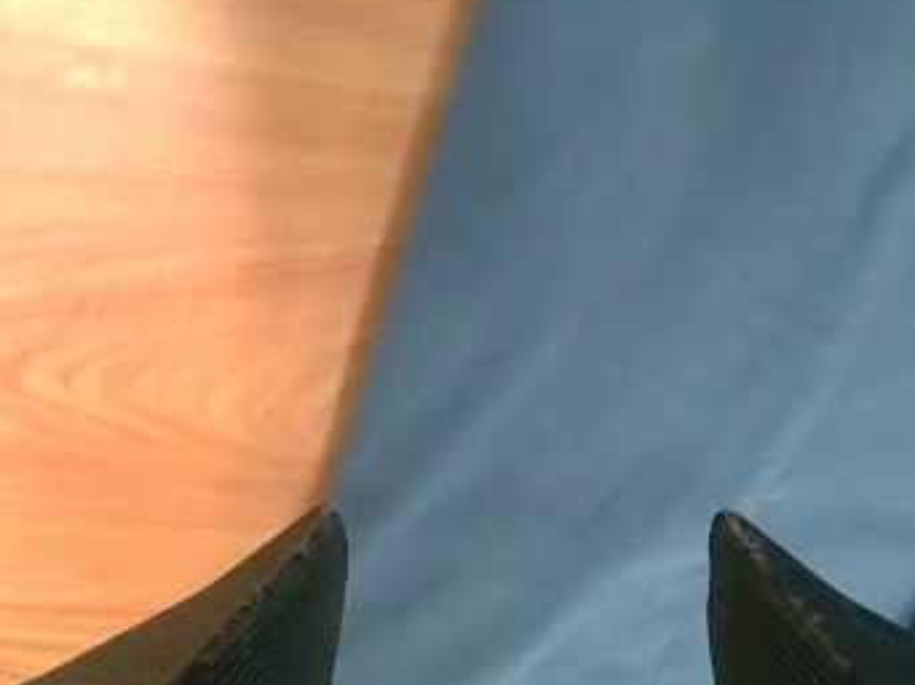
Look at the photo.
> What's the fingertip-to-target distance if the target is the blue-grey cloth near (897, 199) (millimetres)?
Estimated at 104 mm.
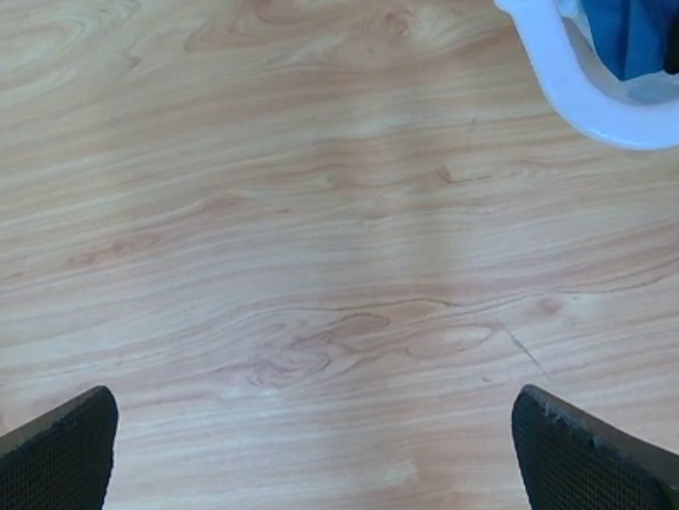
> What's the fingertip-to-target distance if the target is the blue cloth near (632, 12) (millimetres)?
Estimated at 212 mm.
